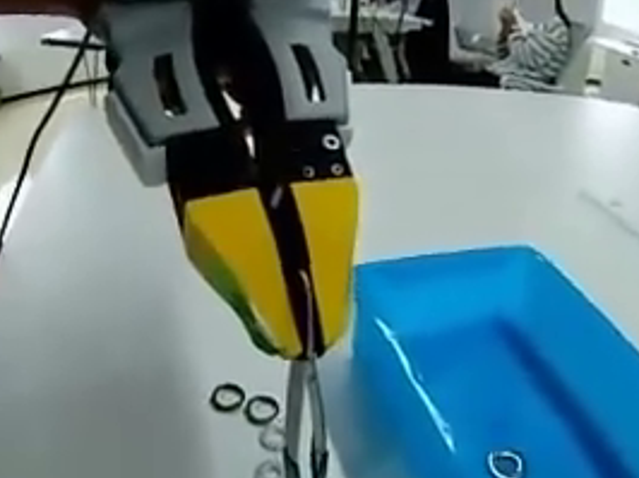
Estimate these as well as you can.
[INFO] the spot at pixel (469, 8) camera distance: 371.7 cm.
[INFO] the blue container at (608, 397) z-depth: 21.9 cm.
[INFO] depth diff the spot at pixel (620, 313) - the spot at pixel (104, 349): 4.6 cm.
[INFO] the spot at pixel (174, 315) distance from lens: 30.3 cm.
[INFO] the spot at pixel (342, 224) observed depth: 14.5 cm.
